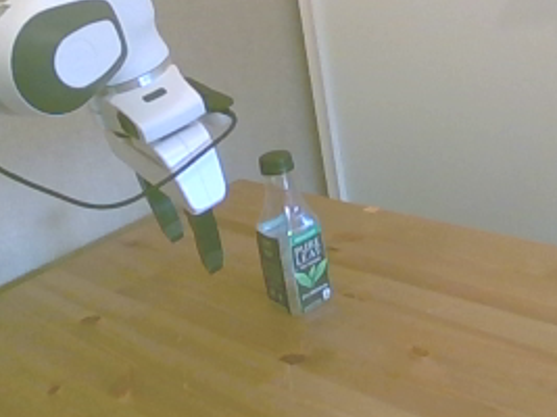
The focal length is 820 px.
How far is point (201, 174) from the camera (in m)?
0.726
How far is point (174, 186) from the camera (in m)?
0.748
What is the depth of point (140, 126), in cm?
70.2
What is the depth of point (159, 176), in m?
0.774
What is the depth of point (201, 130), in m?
0.729
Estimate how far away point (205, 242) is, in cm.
79.7
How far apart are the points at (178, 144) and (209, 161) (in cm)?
3.2
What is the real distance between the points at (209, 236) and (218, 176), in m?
0.091
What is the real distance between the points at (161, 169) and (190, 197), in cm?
5.3
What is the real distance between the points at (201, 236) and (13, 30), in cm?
27.2
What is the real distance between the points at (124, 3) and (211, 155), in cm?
15.3
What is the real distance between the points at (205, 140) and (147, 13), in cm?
12.5
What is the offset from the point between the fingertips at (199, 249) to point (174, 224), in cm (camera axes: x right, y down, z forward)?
-3.1, -2.3, 2.2
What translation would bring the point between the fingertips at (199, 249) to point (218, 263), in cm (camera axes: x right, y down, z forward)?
2.7, 0.7, -3.9
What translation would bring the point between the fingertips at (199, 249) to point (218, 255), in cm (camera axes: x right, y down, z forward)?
2.7, -0.2, -4.4
